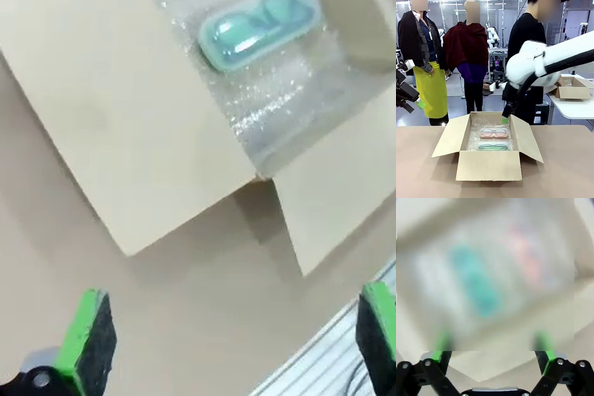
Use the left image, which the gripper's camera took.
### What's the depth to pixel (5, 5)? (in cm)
31.9 cm

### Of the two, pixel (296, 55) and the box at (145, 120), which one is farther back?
Pixel (296, 55)

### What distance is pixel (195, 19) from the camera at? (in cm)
45.8 cm

